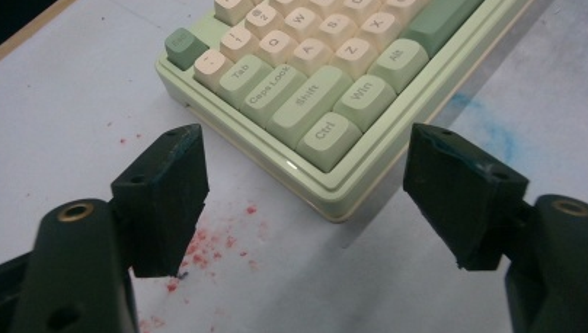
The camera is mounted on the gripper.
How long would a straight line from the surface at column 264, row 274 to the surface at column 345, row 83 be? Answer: about 90 millimeters
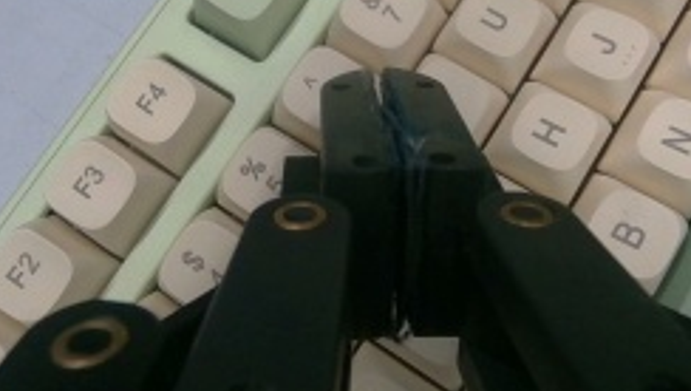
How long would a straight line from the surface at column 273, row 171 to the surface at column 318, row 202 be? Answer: about 32 millimeters
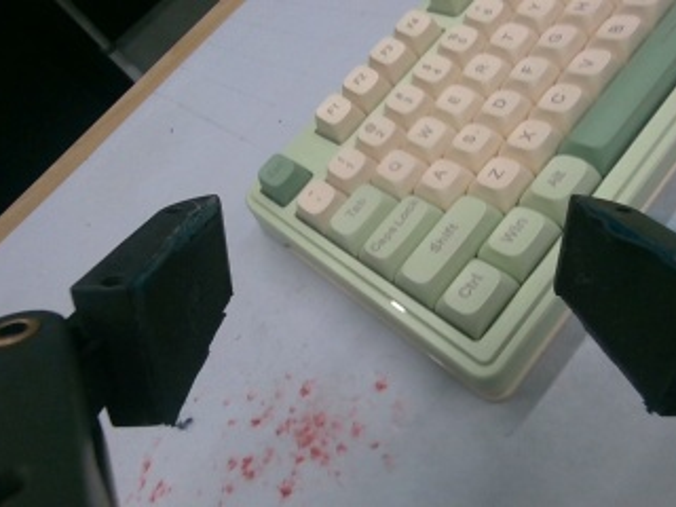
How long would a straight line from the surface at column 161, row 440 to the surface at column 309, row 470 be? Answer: about 76 millimeters
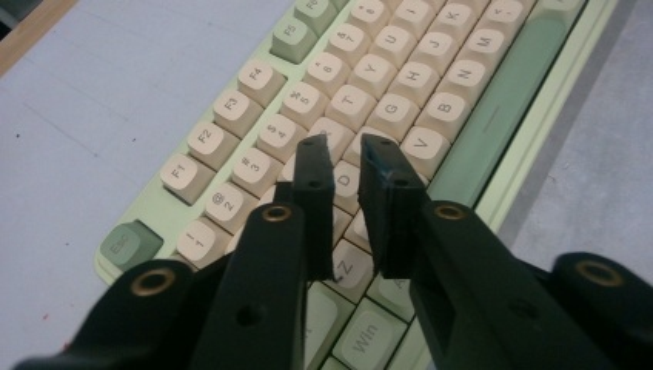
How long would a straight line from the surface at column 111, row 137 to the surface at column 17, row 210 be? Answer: about 73 millimeters
